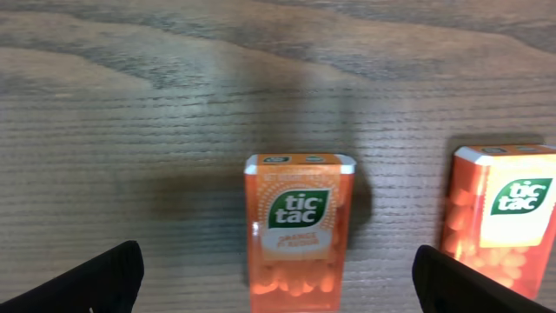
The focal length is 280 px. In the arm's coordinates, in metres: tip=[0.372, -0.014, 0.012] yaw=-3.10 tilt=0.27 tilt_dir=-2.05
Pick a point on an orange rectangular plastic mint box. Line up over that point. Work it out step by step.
Orange rectangular plastic mint box: pixel (298, 183)
Spot straight below the gripper: (271, 251)
Offset right in the picture ≈ 0.009 m
Offset up in the picture ≈ 0.026 m
Picture right, in the arm's axes = (cos(yaw), sin(yaw)) = (cos(-3.10), sin(-3.10)) = (-0.999, -0.042)
Picture up, in the arm's axes = (-sin(yaw), cos(yaw)) = (0.042, -0.999)
Move = offset right × picture right + offset up × picture up = 0.009 × (-0.999, -0.042) + 0.026 × (0.042, -0.999) = (-0.008, -0.026) m
Target = tip + move = (0.372, -0.014) + (-0.008, -0.026) = (0.364, -0.040) m
Length of the move = √((-0.008)² + (-0.026)²) = 0.027 m
Lined up before the move (within 0.02 m)? 0.027 ≥ 0.02, so no
